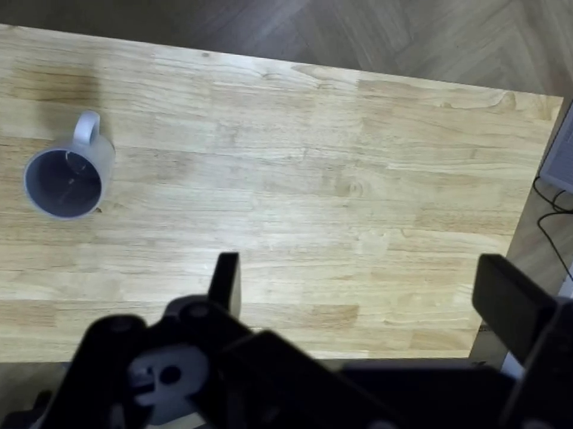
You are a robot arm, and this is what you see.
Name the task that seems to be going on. Possibly reaching for a mug
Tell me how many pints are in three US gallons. There are 24 US pints in three US gallons.
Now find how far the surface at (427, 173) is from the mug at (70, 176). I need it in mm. Roughly 531 millimeters in a straight line.
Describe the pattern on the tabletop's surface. The tabletop has a light wood grain made up of joined strips in slightly different shades.
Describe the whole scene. A pale mug sits near the left side of a light wooden table that is otherwise mostly empty. Dark gripper parts fill the bottom of the view, and a wood-look floor shows beyond the table. Some black cable is visible at the right edge.
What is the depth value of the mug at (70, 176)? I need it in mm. About 586 millimeters from the camera.
